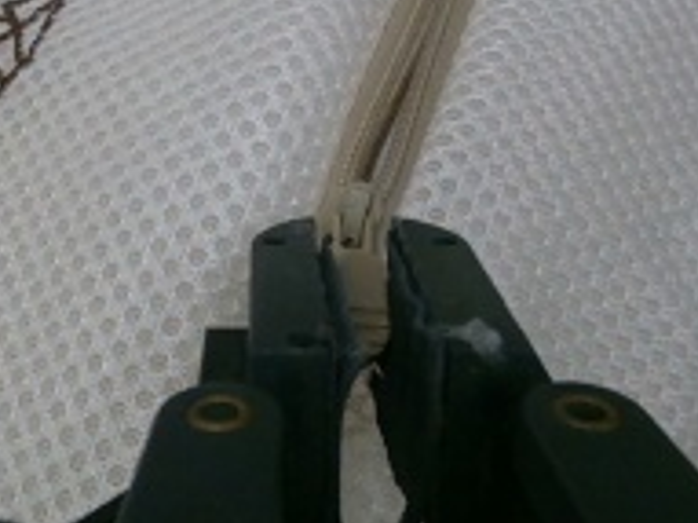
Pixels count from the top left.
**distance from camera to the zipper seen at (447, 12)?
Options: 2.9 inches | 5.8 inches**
5.8 inches

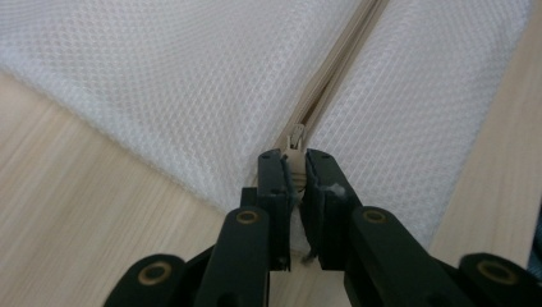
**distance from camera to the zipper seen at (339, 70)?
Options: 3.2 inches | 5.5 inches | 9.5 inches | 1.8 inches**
5.5 inches

